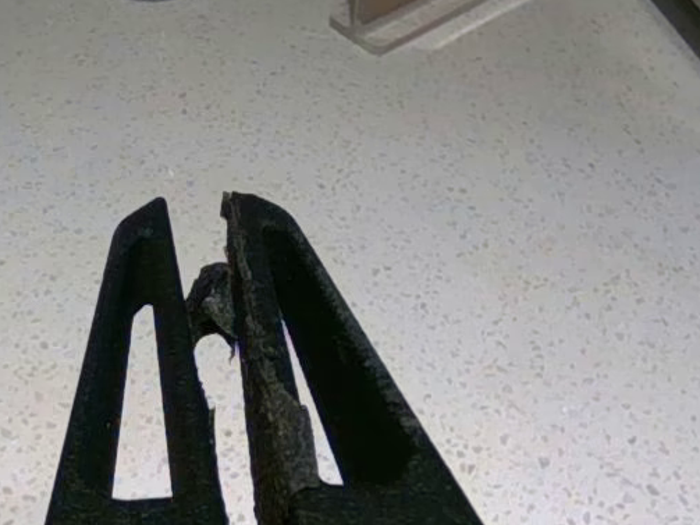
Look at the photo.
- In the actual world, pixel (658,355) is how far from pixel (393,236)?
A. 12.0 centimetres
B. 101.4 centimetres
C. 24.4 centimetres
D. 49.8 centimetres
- A.
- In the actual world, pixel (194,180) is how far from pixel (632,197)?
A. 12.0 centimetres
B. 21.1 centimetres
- B.
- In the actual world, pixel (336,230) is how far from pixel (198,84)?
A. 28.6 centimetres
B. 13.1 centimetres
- B.
